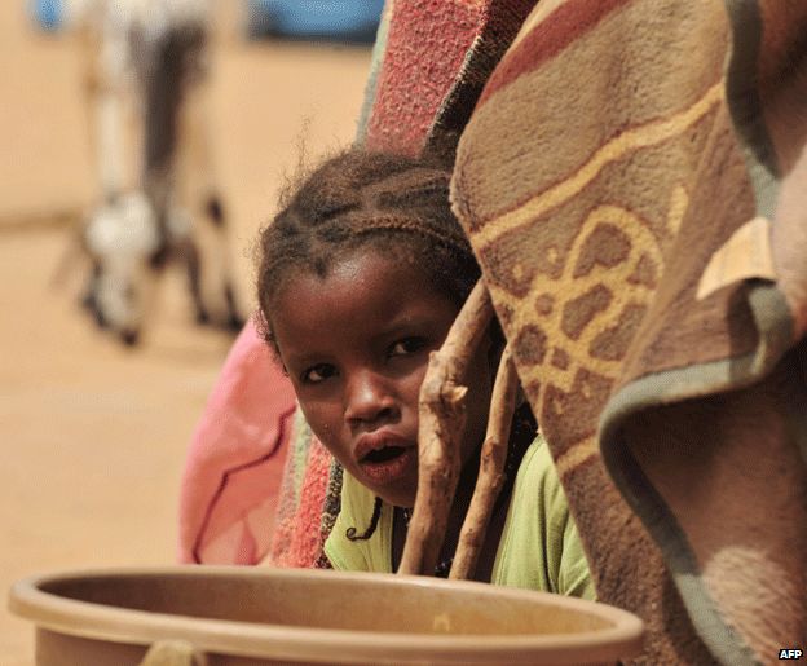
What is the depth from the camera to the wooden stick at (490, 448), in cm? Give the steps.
Edges: (510, 352), (457, 580)
Actual span across the line of sight ≈ 25.9 cm
Apparent span = √((510 − 457)² + (580 − 352)²) = 234 px
Focal length ≈ 3170 px
Distance = focal length × actual span / apparent span = 3170 × 25.9 / 234 = 350.9 cm
